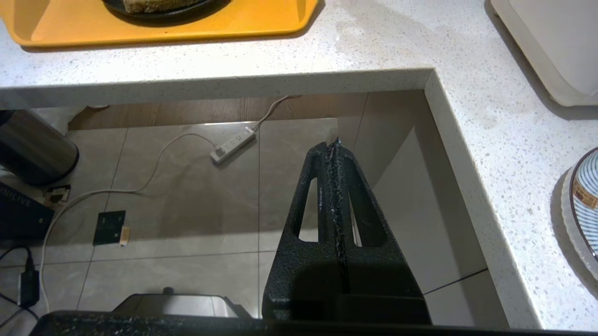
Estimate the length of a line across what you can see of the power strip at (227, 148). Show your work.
True span ≈ 21.3 cm
Edge pixels: (212, 160), (252, 130)
Span in the image = √((252 − 212)² + (160 − 130)²) = 50 px
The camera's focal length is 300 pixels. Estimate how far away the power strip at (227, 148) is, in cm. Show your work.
Depth = focal length × true span / span in the image = 300 × 21.3 / 50 = 127.8 cm
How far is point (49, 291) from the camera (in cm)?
101.6
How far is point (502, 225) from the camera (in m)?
0.269
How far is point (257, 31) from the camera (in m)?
0.380
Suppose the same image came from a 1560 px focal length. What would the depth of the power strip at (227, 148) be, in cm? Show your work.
Depth = focal length × true span / span in the image = 1560 × 21.3 / 50 = 664.6 cm
